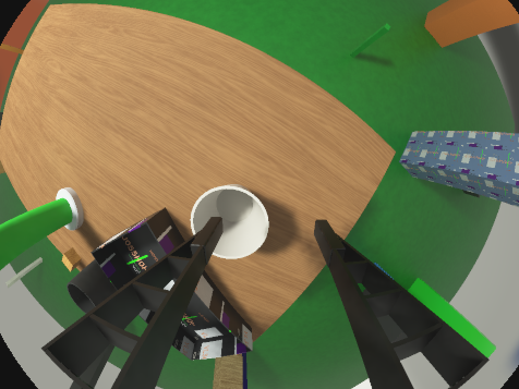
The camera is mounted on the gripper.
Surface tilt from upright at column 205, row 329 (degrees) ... 90 deg
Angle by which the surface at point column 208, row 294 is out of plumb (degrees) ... 0 deg
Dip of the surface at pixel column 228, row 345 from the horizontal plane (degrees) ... 90 deg
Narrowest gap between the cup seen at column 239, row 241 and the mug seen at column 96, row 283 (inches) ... 10.6 inches
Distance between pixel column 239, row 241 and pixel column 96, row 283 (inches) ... 12.1 inches
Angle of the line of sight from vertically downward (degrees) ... 14 deg
